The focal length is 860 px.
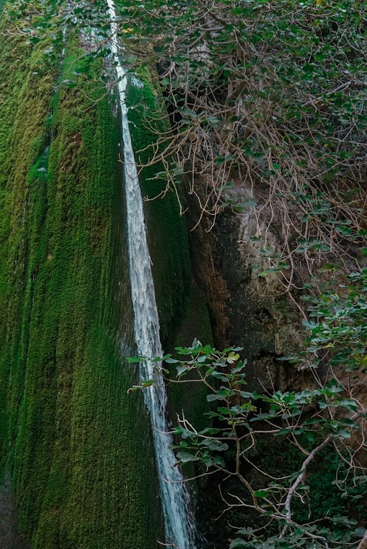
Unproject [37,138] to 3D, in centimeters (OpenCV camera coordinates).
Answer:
(-157, -145, 922)

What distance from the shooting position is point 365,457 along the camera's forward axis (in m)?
8.54

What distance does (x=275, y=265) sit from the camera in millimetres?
8387

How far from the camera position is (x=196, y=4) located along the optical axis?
8305 mm

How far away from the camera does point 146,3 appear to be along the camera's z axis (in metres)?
8.25

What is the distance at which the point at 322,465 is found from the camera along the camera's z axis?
8.38 meters

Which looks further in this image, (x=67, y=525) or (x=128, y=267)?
(x=128, y=267)

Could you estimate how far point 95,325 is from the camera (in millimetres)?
7948

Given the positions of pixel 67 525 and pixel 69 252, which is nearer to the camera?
pixel 67 525

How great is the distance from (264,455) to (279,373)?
0.89 meters

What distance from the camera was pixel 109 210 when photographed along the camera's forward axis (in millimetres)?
8539

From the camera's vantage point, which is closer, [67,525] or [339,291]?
[67,525]

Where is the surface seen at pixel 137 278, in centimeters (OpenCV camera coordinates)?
(-46, 4, 845)

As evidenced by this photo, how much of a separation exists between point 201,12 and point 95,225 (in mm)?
2267

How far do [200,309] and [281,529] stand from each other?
3.19 m

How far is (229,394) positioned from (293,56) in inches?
174

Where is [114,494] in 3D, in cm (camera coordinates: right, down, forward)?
(-60, 190, 726)

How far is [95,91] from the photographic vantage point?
9.28 m

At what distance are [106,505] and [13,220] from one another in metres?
3.23

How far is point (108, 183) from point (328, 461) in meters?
3.54

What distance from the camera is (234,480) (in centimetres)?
853
